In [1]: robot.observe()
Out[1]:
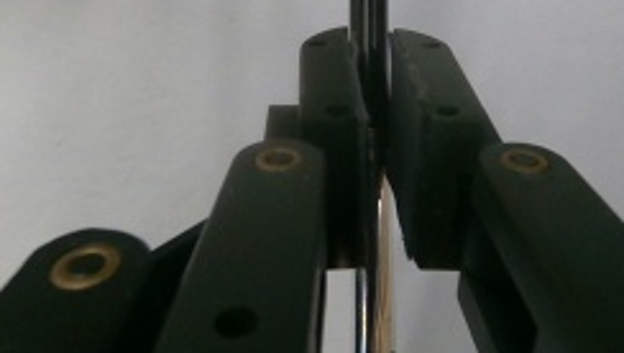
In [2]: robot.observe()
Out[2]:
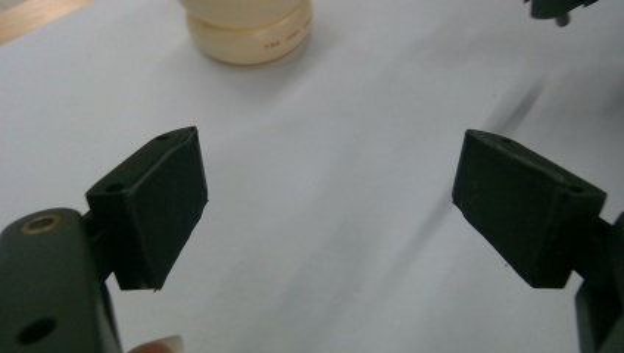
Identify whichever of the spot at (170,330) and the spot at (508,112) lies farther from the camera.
Of the two, the spot at (170,330) and the spot at (508,112), the farther is the spot at (508,112).
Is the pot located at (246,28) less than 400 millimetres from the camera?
Yes.
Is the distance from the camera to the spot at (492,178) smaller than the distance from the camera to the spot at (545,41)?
Yes.
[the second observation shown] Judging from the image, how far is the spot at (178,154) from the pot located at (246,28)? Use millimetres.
Between the spot at (178,154) and the pot located at (246,28), the distance is 169 millimetres.
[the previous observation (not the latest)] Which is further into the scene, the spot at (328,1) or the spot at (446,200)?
Between the spot at (328,1) and the spot at (446,200), the object deeper in the scene is the spot at (328,1).
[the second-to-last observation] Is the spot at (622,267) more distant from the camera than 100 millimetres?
No.
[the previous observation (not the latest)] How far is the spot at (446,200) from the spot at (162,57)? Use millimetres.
The straight-line distance between the spot at (446,200) and the spot at (162,57) is 131 millimetres.
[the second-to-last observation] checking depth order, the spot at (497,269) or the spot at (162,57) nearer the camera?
Between the spot at (497,269) and the spot at (162,57), the lens is nearest to the spot at (497,269).
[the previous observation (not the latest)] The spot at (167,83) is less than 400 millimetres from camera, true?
Yes.
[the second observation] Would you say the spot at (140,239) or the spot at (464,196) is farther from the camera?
Of the spot at (140,239) and the spot at (464,196), the camera is farther from the spot at (464,196).
